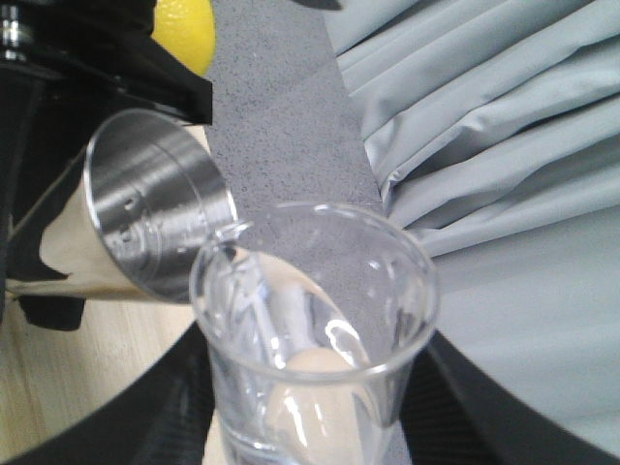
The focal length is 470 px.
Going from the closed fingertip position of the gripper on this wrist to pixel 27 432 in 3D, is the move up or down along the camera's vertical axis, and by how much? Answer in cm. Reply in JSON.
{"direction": "down", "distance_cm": 5.2}

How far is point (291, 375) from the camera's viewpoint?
9.1cm

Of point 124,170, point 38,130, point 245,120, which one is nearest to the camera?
point 124,170

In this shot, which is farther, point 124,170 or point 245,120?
point 245,120

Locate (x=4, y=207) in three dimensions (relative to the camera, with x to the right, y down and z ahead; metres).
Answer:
(-0.077, -0.004, 0.119)

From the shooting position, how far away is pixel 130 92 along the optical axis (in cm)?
15.4

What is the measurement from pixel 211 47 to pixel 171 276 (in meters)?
0.186

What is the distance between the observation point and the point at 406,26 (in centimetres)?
58.4

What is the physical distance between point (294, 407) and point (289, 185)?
0.335 metres

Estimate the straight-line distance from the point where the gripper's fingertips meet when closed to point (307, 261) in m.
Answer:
0.023

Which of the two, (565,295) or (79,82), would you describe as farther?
(565,295)

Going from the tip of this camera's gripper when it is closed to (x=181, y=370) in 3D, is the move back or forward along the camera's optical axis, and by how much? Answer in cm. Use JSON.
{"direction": "back", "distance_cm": 3.0}

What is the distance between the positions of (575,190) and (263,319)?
0.465 meters

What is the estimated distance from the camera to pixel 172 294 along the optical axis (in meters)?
0.115

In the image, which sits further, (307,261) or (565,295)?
(565,295)

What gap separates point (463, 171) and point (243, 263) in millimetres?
466

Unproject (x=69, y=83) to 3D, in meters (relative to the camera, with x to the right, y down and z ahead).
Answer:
(-0.071, -0.040, 0.139)

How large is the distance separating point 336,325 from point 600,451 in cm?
7.5

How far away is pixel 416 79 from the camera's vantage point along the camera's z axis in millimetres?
572

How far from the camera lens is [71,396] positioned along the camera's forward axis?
208 mm

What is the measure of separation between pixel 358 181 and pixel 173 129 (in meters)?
0.454

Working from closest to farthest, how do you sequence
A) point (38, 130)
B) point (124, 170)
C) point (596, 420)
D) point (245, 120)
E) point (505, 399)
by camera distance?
point (505, 399) → point (124, 170) → point (38, 130) → point (245, 120) → point (596, 420)

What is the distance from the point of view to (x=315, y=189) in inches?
18.66

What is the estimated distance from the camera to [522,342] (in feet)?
1.757

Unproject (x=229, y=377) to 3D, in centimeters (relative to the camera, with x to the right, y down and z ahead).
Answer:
(-1.7, 3.2, 9.7)

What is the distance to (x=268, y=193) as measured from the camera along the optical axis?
40.4 cm

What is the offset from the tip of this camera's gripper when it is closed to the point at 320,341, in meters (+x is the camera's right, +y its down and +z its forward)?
(0.001, 0.001, 0.014)
